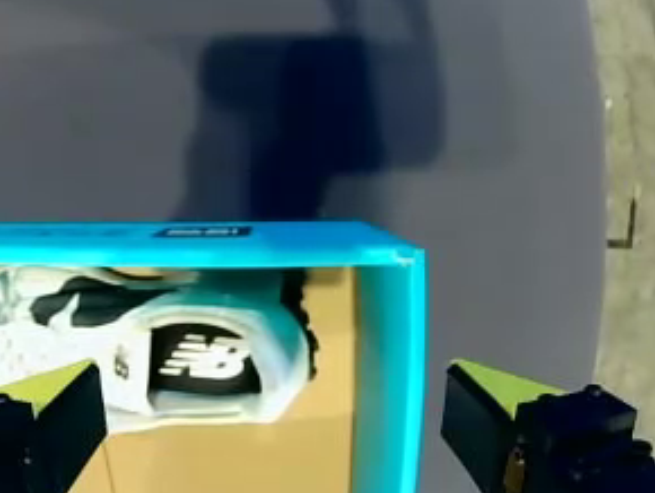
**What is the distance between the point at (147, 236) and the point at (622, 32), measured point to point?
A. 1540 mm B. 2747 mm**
A

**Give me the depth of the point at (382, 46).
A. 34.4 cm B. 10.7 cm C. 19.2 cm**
A

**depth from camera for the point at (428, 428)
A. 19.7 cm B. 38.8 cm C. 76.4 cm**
B

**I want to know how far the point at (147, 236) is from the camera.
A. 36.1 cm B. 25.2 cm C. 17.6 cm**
B

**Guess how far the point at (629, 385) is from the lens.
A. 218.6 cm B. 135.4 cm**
B

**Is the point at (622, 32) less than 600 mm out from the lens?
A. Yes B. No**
B

